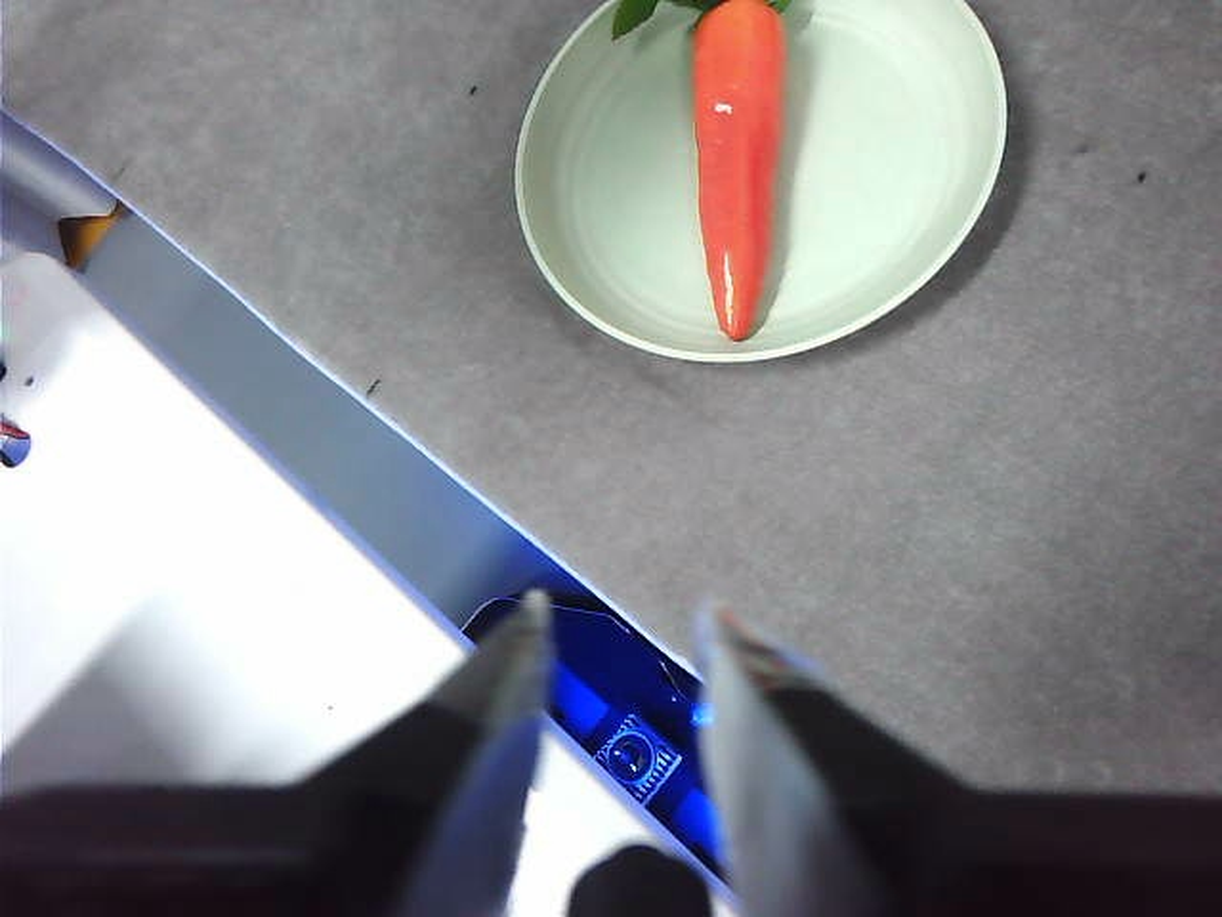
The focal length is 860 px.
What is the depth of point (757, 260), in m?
0.340
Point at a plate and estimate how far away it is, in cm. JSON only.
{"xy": [892, 81], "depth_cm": 36.3}
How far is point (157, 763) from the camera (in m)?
0.374
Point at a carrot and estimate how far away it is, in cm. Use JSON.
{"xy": [739, 33], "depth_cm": 34.6}
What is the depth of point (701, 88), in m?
0.352
